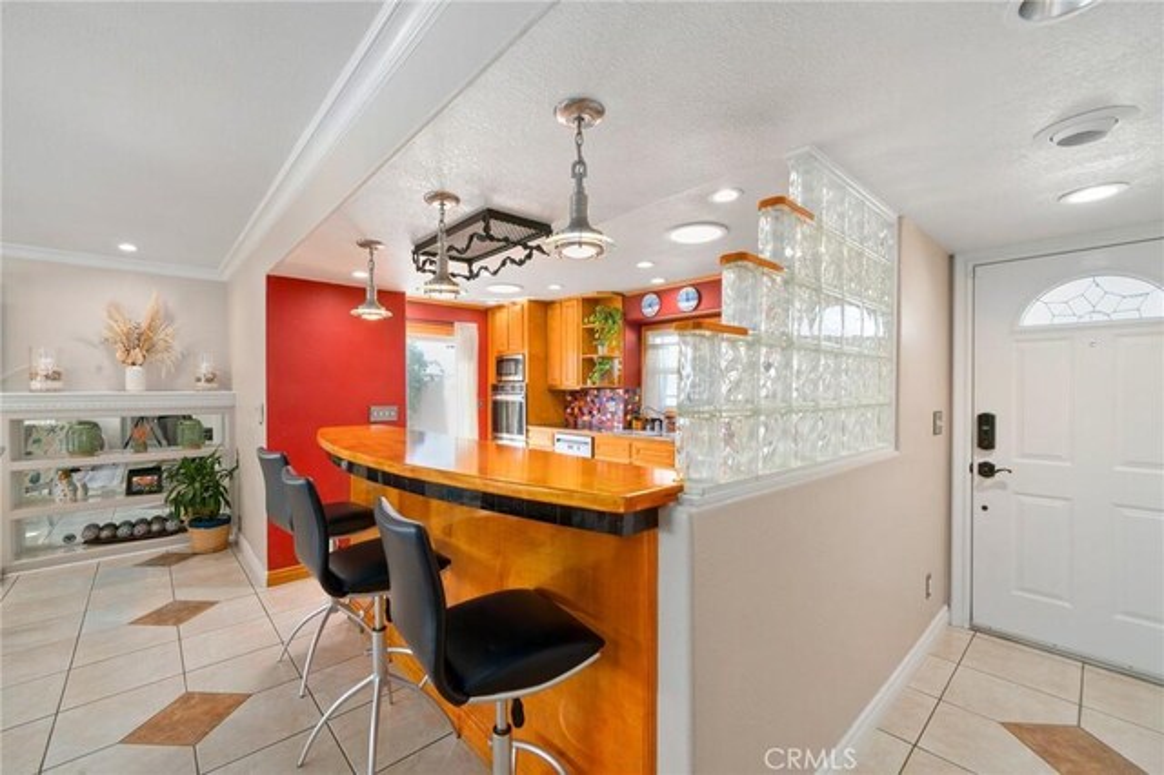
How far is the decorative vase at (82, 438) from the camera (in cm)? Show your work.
Endpoints: (65, 438), (104, 438)
Physical size ≈ 30.2 cm
Apparent size = 104 - 65 = 39 px
Focal length ≈ 500 px
Distance from the camera = focal length × physical size / apparent size = 500 × 30.2 / 39 = 387.2 cm
